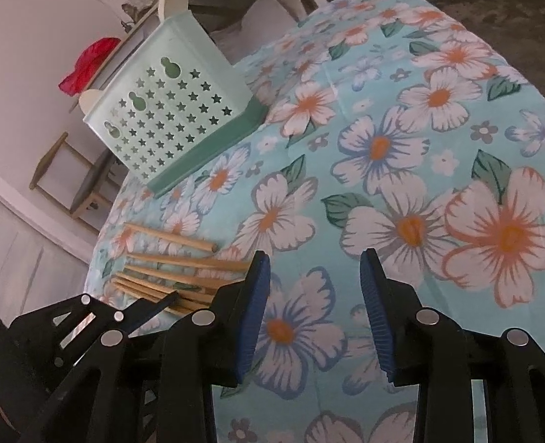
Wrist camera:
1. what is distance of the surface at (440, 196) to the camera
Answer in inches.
5.5 in
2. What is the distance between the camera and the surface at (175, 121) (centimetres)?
29.5 cm
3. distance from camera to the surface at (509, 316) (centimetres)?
9.1 cm
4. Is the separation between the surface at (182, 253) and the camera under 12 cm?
No
